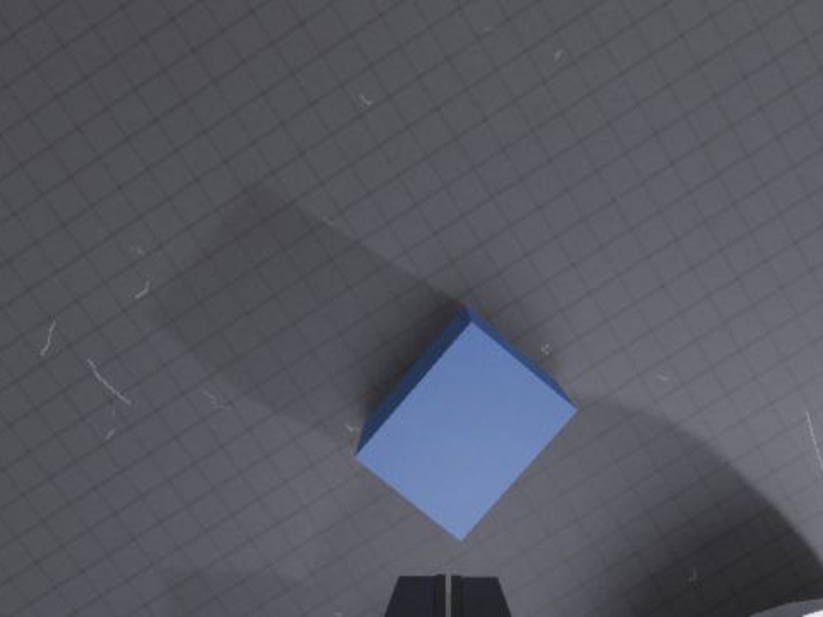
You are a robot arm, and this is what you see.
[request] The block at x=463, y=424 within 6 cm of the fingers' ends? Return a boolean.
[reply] false
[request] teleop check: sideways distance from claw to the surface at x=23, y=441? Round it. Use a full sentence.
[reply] Taken left-right from the claw, the surface at x=23, y=441 is located 18 cm left.
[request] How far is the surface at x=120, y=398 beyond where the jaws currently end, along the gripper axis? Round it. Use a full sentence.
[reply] Moving straight along its axis, the tool tip reaches the level of the surface at x=120, y=398 after 16 cm.
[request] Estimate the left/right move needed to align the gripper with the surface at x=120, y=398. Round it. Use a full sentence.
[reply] Laterally, the surface at x=120, y=398 lies away from the gripper tips by 13 cm left.
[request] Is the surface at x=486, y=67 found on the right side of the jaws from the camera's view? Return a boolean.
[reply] true
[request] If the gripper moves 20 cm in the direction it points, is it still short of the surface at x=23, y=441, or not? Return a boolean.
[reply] false
